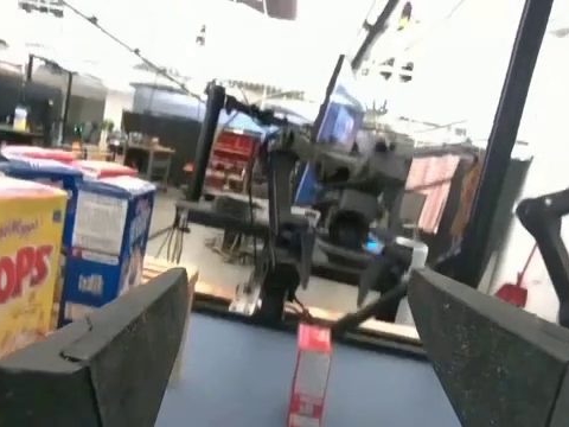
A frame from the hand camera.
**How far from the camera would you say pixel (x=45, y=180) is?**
1.0 feet

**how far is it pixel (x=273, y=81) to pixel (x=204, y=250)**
7.3 feet

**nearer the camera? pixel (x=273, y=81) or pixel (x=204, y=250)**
Pixel (x=204, y=250)

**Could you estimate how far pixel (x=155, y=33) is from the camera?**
15.3 feet

